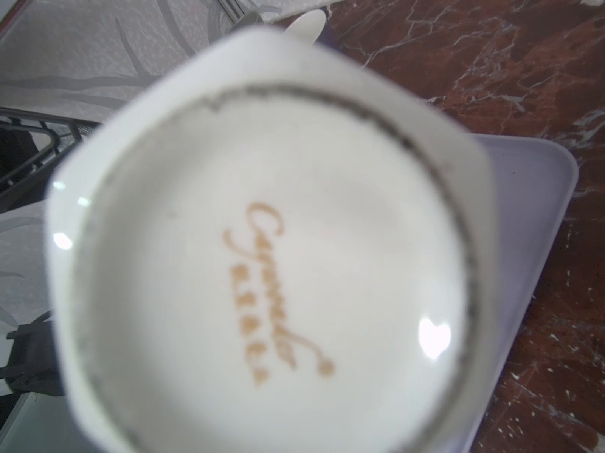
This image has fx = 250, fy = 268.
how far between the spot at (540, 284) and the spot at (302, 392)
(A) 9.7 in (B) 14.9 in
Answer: (A)
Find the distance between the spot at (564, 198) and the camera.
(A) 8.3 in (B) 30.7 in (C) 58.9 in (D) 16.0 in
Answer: (A)
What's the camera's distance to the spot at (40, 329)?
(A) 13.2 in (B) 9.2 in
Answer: (A)
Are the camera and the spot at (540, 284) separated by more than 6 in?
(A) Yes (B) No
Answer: (A)
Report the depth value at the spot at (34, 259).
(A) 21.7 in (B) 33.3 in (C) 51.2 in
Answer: (A)
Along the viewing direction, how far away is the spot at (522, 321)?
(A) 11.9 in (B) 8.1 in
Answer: (B)
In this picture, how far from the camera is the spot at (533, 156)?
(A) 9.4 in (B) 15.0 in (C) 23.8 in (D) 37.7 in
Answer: (A)
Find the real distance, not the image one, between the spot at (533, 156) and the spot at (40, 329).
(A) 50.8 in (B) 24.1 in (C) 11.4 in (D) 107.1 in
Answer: (B)
